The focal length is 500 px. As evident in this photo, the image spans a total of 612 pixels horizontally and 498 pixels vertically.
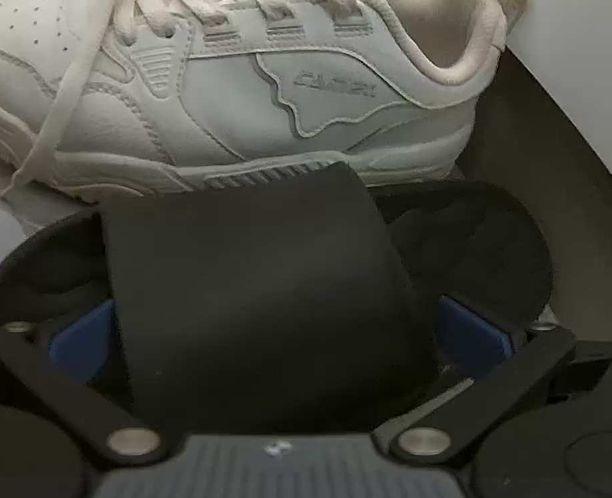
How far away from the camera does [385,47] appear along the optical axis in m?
0.180

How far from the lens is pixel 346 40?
0.175 meters

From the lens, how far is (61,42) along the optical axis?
16.9 cm

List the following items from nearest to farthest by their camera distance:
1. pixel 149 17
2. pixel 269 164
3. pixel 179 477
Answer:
1. pixel 179 477
2. pixel 149 17
3. pixel 269 164

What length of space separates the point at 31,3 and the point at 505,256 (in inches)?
9.88

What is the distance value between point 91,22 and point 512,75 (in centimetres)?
20.6

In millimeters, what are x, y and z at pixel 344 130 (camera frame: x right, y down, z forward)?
(16, -48, 201)

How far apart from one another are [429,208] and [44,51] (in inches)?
7.21

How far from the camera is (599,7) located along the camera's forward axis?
6.71 inches

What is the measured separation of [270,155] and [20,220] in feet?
0.386

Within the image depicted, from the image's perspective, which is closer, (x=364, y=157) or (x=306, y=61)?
(x=306, y=61)

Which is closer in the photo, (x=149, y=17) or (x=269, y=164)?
(x=149, y=17)

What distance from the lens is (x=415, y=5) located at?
0.220 metres

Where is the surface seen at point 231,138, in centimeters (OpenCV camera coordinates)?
(-2.9, -4.3, 18.9)

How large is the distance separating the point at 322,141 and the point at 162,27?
0.260 feet

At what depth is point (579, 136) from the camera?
0.213m

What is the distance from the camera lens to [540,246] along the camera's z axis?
0.248 m

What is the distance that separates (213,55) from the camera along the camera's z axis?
6.86 inches

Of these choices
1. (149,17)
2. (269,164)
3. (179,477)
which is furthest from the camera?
(269,164)

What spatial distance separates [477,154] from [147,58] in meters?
0.191

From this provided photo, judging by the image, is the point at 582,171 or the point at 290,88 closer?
the point at 290,88

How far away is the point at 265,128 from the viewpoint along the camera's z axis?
0.623 feet

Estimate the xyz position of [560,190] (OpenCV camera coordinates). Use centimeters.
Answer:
(13.1, -2.7, 23.1)
